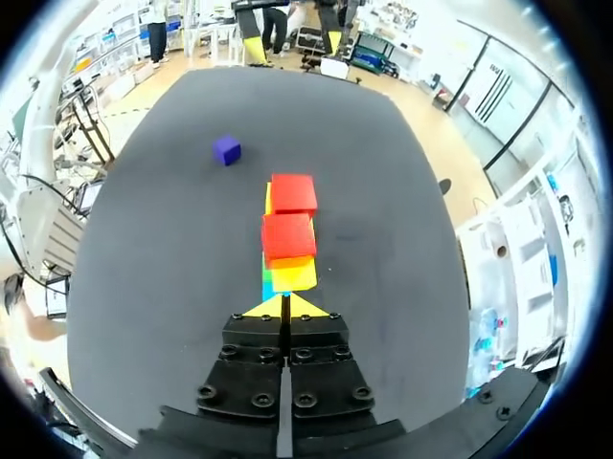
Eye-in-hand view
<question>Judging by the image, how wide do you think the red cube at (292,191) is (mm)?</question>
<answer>Roughly 30 millimeters.</answer>
